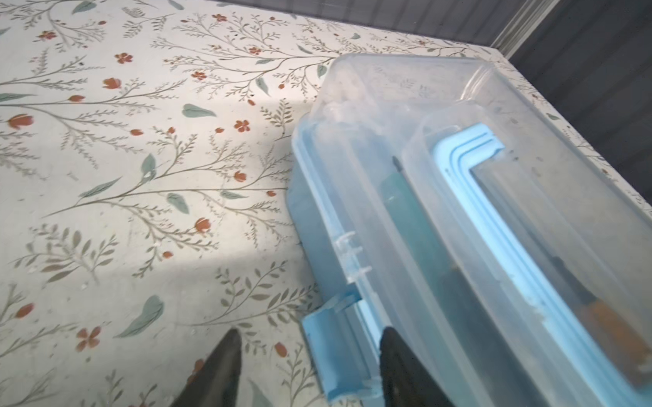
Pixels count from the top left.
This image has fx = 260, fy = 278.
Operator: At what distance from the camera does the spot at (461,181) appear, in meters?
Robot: The camera is 0.118 m from the spot at (461,181).
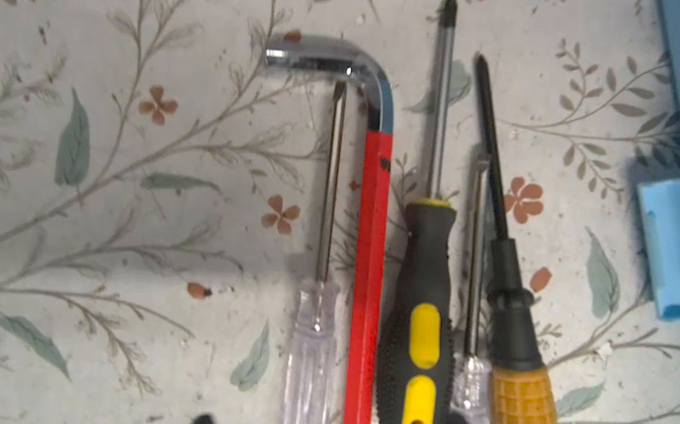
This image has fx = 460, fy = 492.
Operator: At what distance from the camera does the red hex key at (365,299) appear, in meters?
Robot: The camera is 0.173 m from the red hex key at (365,299).
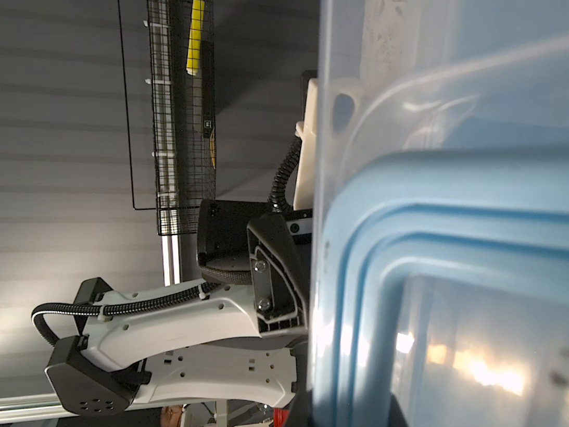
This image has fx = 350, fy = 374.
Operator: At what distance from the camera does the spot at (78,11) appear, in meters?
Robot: The camera is 0.681 m from the spot at (78,11).
